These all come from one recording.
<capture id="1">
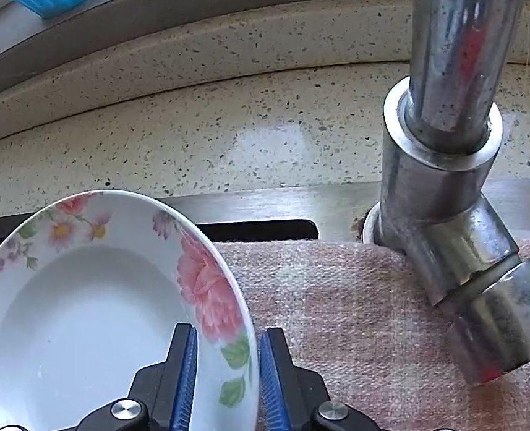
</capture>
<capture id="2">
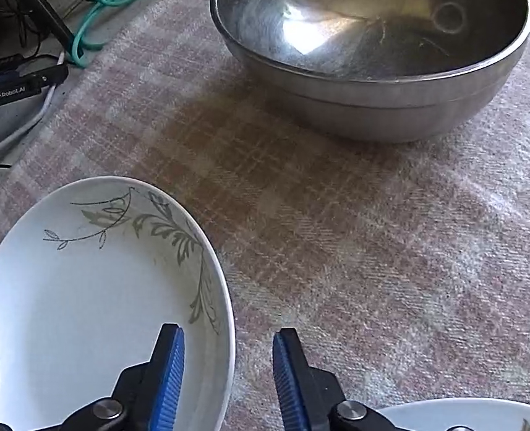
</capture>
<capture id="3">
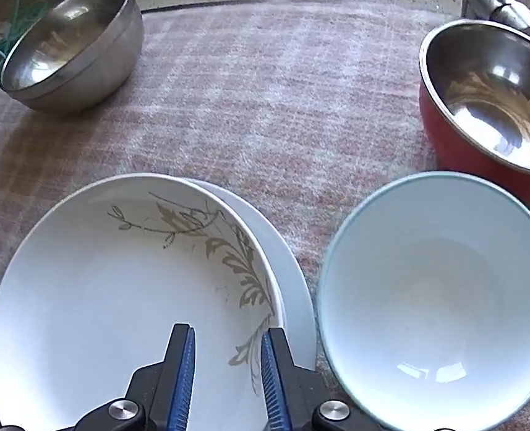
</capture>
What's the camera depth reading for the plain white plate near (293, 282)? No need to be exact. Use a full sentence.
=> The plain white plate near (293, 282) lies at roughly 18 centimeters from the camera.
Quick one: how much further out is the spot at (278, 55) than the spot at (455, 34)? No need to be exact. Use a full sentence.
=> Along the optical axis, the spot at (278, 55) is offset behind the spot at (455, 34) by 9 centimeters.
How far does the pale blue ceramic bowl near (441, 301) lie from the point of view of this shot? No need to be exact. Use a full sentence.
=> The pale blue ceramic bowl near (441, 301) sits 16 centimeters from the camera.
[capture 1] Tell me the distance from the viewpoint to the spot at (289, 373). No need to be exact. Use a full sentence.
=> The camera is separated from the spot at (289, 373) by 9 centimeters.
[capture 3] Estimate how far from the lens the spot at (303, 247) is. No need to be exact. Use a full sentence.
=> The spot at (303, 247) lies at roughly 21 centimeters from the camera.
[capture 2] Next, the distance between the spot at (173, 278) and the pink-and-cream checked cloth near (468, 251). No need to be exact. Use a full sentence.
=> As the crow flies, the spot at (173, 278) to the pink-and-cream checked cloth near (468, 251) is 13 centimeters.
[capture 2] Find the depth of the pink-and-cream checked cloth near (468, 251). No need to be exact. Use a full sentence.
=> The scene depth at the pink-and-cream checked cloth near (468, 251) is 15 centimeters.
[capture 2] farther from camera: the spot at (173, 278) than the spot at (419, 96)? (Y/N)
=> Y.
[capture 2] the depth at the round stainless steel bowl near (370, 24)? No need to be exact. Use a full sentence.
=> The round stainless steel bowl near (370, 24) lies at roughly 18 centimeters from the camera.
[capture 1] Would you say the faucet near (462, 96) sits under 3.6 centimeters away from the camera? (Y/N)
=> N.
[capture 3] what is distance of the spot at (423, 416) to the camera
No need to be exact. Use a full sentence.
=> The scene depth at the spot at (423, 416) is 13 centimeters.
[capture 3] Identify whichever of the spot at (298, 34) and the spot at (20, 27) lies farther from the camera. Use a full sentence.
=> Between the spot at (298, 34) and the spot at (20, 27), the more distant from the lens is the spot at (20, 27).
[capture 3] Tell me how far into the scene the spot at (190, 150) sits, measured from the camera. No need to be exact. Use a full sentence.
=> Relative to the camera, the spot at (190, 150) sits at a depth of 26 centimeters.
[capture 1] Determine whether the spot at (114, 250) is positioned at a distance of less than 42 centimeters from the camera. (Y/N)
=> Y.
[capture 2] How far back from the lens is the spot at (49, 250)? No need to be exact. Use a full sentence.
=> From where the picture was taken, the spot at (49, 250) is about 19 centimeters away.
